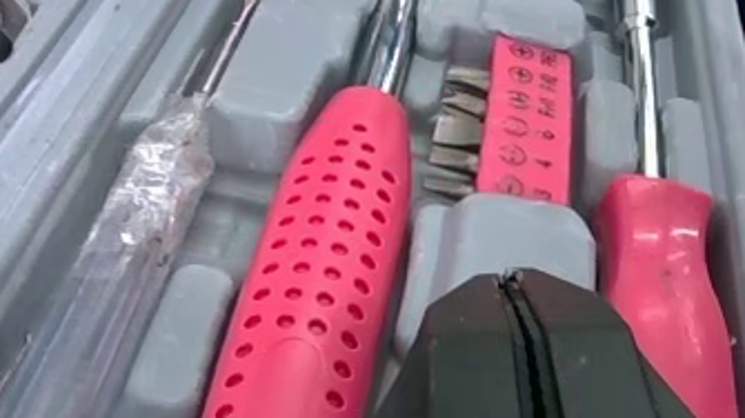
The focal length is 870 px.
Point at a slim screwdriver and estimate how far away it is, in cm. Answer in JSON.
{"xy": [652, 216], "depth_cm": 14.1}
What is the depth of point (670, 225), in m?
0.140
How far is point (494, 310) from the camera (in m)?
0.083
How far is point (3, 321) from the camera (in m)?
0.109
